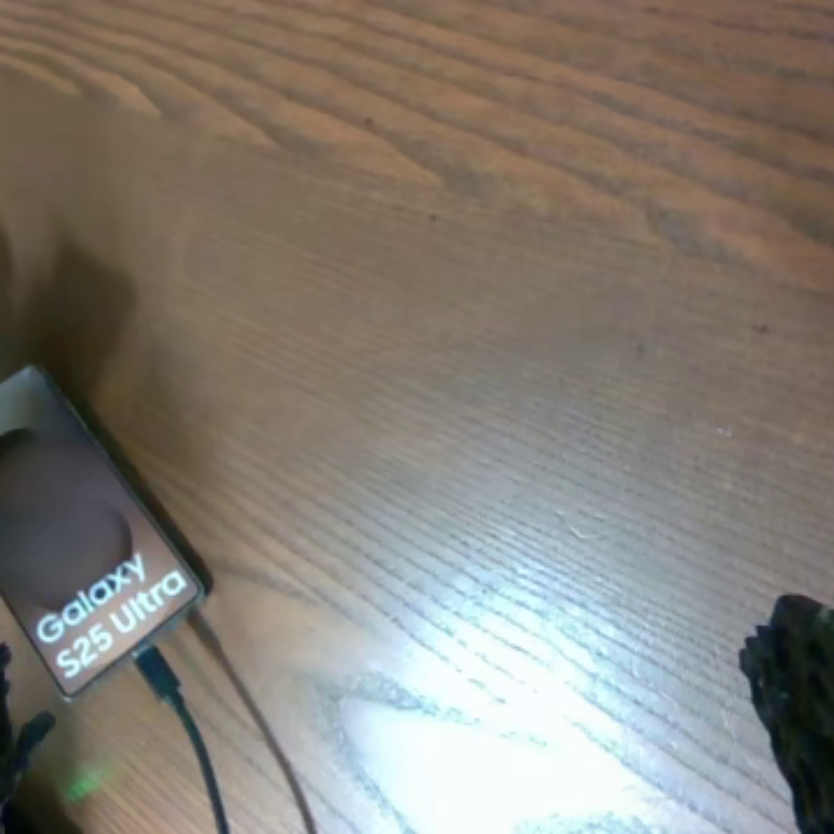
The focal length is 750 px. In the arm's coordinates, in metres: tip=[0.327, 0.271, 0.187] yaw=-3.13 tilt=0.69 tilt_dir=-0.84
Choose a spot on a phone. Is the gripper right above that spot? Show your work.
Phone: pixel (86, 557)
Where the gripper would land: (621, 550)
Error right in the picture ≈ -0.235 m
Error up in the picture ≈ -0.014 m
Picture right, in the arm's axes = (cos(yaw), sin(yaw)) = (cos(-3.13), sin(-3.13)) = (-1.000, -0.012)
Picture up, in the arm's axes = (-sin(yaw), cos(yaw)) = (0.012, -1.000)
Move = error right × picture right + error up × picture up = -0.235 × (-1.000, -0.012) + (-0.014) × (0.012, -1.000) = (0.235, 0.017) m
Goal = tip + move = (0.327, 0.271) + (0.235, 0.017) = (0.562, 0.288) m
Distance to move = √(0.235² + 0.017²) = 0.236 m
Lined up (within 0.02 m)? 0.236 ≥ 0.02, so no
